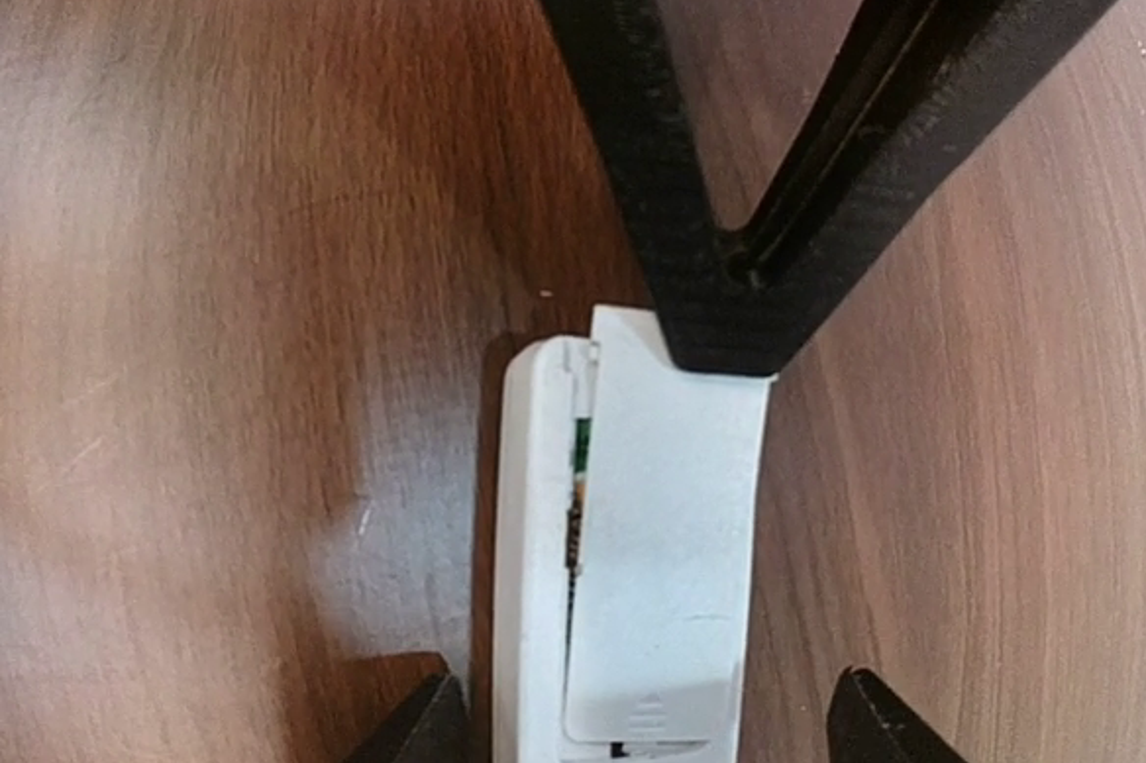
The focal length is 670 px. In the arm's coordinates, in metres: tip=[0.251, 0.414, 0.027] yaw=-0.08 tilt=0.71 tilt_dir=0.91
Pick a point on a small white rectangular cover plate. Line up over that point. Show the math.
Small white rectangular cover plate: at (660, 612)
Where the gripper would land: (648, 711)
Offset right in the image ~ -0.002 m
Offset up in the image ~ 0.018 m
Image right, in the arm's axes = (cos(yaw), sin(yaw)) = (cos(-0.08), sin(-0.08)) = (0.997, -0.080)
Image up, in the arm's axes = (-sin(yaw), cos(yaw)) = (0.080, 0.997)
Move = offset right * image right + offset up * image up = -0.002 * (0.997, -0.080) + 0.018 * (0.080, 0.997) = (-0.001, 0.018) m
New position = tip + move = (0.251, 0.414) + (-0.001, 0.018) = (0.250, 0.432) m
Distance to move = sqrt((-0.001)**2 + 0.018**2) = 0.018 m
Lined up already (within 0.02 m)? 0.018 < 0.02, so yes
